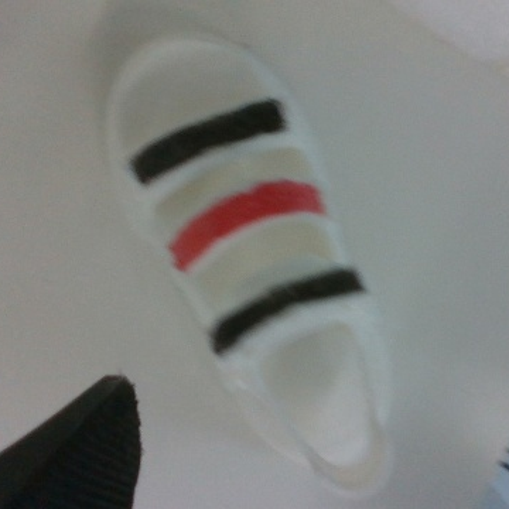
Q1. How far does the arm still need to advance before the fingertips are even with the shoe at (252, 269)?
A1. 2.4 inches

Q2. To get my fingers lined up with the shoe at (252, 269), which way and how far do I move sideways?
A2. 0.7 inches left

